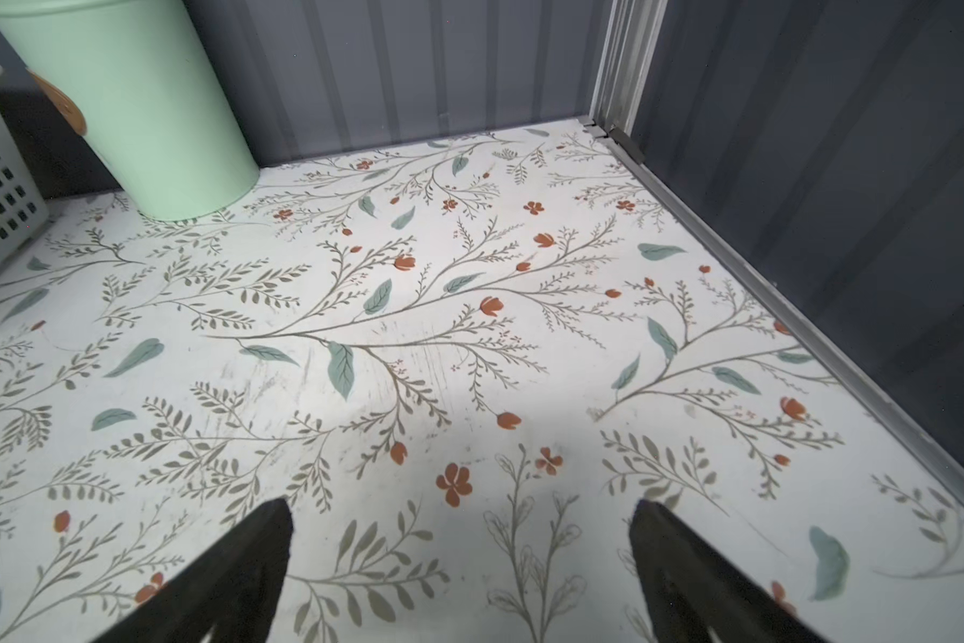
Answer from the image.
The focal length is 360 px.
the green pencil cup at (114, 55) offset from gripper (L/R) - left 23.8 cm
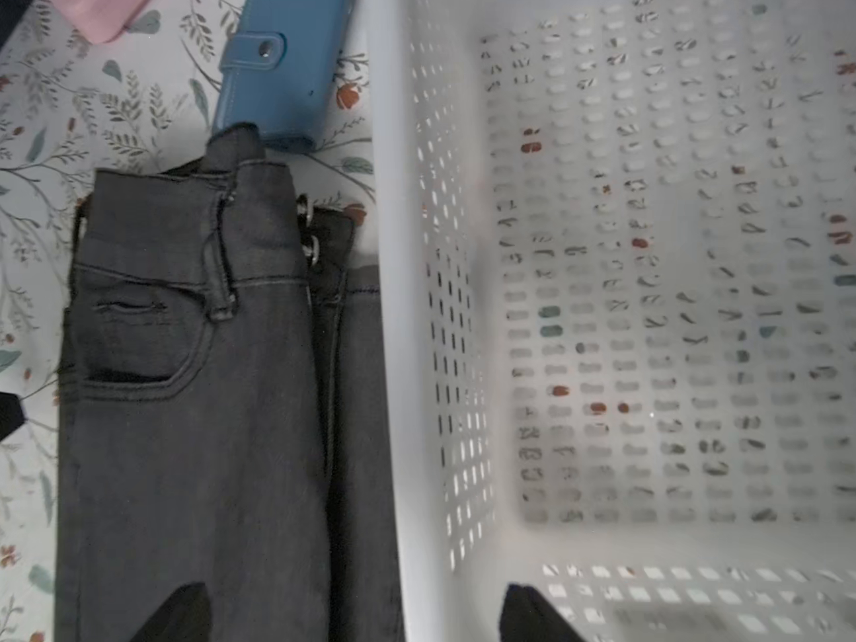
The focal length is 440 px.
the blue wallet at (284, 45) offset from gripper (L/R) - left 5.1 cm
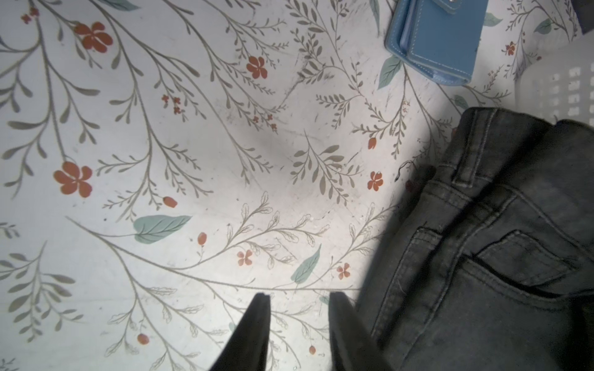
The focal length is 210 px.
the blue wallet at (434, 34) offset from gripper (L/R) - right 11.0 cm
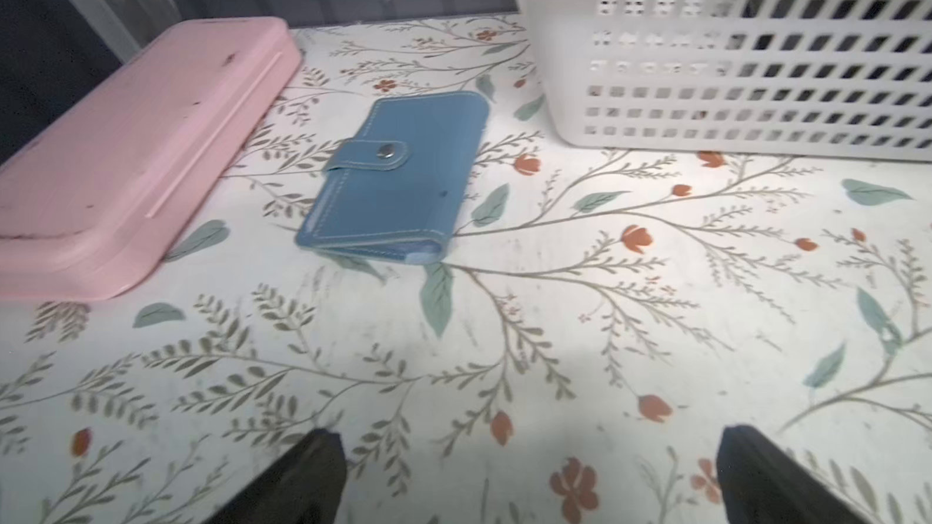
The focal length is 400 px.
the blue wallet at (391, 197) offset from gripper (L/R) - left 6.4 cm
